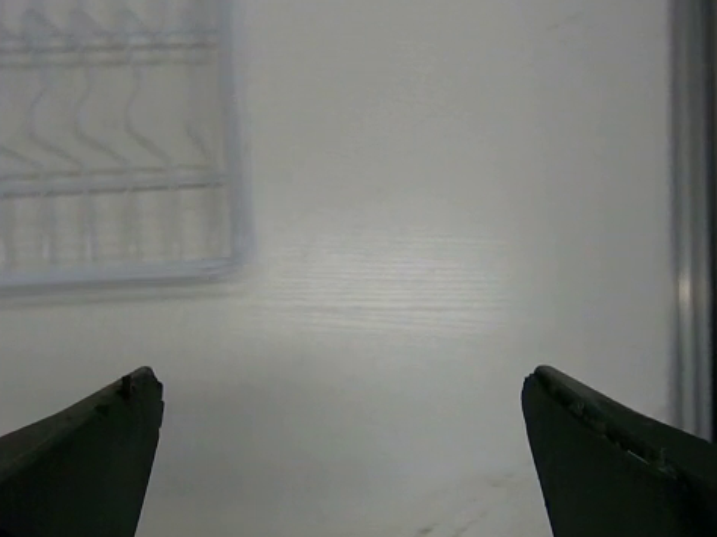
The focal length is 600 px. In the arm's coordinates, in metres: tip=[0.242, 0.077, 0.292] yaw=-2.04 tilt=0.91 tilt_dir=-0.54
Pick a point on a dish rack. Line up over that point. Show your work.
Dish rack: at (49, 138)
Where the gripper would land: (301, 341)
Gap right in the picture ≈ -0.189 m
Gap up in the picture ≈ 0.154 m
Picture right, in the arm's axes = (cos(yaw), sin(yaw)) = (cos(-2.04), sin(-2.04)) = (-0.452, -0.892)
Picture up, in the arm's axes = (-sin(yaw), cos(yaw)) = (0.892, -0.452)
Move = gap right × picture right + gap up × picture up = -0.189 × (-0.452, -0.892) + 0.154 × (0.892, -0.452) = (0.223, 0.099) m
Target = tip + move = (0.242, 0.077) + (0.223, 0.099) = (0.465, 0.176) m
Distance to move = √(0.223² + 0.099²) = 0.244 m
Lined up before moving (within 0.02 m)? 0.244 ≥ 0.02, so no
